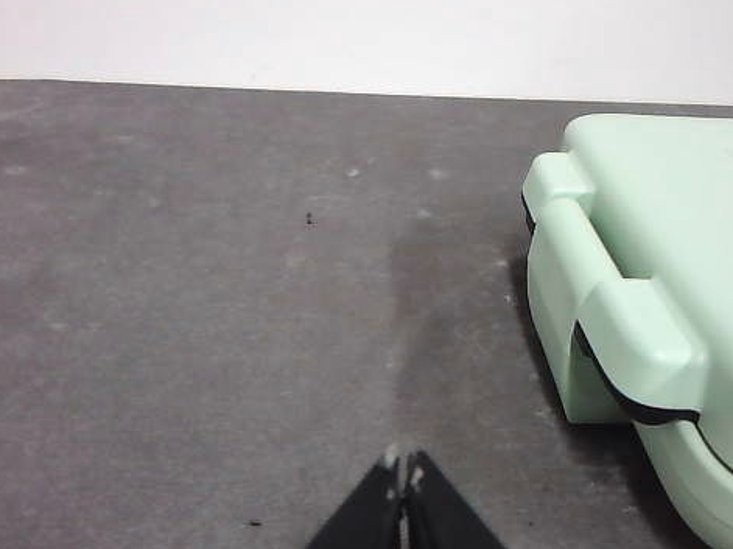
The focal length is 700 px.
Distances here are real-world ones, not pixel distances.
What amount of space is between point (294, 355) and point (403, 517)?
0.778 ft

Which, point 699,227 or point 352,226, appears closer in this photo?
point 699,227

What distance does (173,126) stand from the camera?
608 millimetres

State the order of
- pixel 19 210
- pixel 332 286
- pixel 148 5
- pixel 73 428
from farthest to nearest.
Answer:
1. pixel 148 5
2. pixel 19 210
3. pixel 332 286
4. pixel 73 428

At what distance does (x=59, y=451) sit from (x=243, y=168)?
29.3 cm

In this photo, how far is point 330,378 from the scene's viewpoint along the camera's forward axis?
0.326 meters

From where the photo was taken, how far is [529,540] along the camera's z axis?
0.248m

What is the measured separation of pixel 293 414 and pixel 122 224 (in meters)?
0.210

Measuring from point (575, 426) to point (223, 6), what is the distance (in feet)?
1.728

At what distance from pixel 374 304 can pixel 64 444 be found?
0.536ft

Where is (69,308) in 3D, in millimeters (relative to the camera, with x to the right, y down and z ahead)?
(-151, 18, 370)

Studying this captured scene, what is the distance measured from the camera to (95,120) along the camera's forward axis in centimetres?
61.2

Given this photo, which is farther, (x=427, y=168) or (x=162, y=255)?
(x=427, y=168)

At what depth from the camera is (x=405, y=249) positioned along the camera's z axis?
1.418 ft

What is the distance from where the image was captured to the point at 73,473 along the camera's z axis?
0.275 meters

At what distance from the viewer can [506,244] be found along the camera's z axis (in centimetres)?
44.0

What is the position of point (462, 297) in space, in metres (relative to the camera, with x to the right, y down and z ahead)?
(0.053, 0.013, 0.387)

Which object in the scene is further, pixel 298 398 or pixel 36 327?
pixel 36 327

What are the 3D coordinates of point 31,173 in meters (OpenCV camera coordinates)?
(-0.233, -0.070, 0.513)

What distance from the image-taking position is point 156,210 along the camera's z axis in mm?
470

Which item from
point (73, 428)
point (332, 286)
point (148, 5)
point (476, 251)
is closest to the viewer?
point (73, 428)

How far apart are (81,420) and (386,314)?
6.01 inches

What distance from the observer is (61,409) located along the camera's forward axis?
30.5cm
